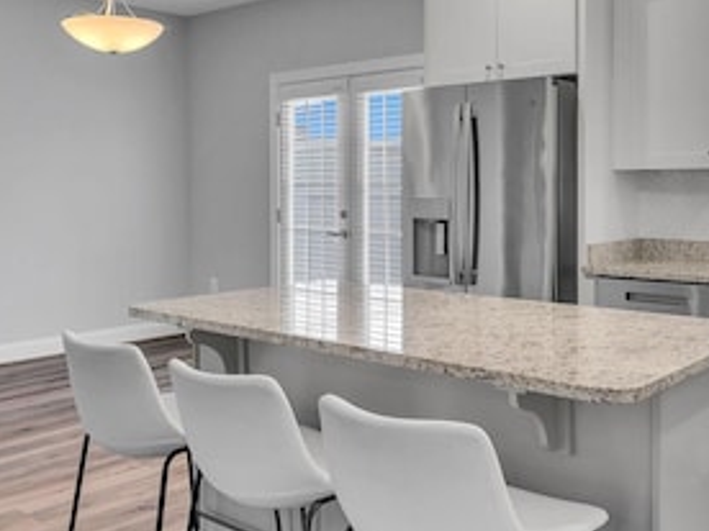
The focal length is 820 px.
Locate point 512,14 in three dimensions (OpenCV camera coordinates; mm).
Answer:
(784, -1243, 3895)

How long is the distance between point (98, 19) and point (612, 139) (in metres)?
2.50

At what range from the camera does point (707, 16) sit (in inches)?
138

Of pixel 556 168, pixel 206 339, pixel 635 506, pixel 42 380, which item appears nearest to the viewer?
pixel 635 506

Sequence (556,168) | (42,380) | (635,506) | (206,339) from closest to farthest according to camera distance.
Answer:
1. (635,506)
2. (206,339)
3. (556,168)
4. (42,380)

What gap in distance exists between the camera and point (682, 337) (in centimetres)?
191

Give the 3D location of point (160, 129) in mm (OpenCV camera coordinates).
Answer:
(-1530, -1118, 6769)

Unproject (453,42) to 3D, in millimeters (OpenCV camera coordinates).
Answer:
(526, -1174, 4183)

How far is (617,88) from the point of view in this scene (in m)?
3.85

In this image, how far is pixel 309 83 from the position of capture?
19.2 ft

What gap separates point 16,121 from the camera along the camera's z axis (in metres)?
5.93

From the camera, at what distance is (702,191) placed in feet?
12.7

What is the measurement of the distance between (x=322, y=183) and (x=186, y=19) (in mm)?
2070

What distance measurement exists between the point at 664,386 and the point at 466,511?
1.45 ft

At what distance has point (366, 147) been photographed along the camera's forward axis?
556 cm

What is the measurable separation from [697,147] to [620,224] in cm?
56

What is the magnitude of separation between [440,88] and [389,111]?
4.49 ft

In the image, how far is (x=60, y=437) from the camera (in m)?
4.41

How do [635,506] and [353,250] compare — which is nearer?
[635,506]

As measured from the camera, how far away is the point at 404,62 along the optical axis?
17.0 feet

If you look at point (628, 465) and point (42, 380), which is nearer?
point (628, 465)

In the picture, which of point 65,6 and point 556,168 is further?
point 65,6

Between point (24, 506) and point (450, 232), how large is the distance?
2.16 m
